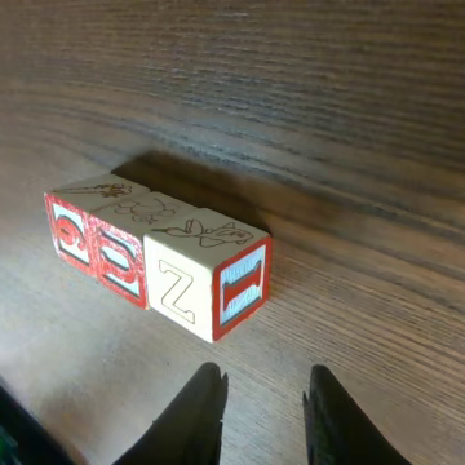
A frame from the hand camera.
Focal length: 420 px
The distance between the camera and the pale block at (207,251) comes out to 5 in.
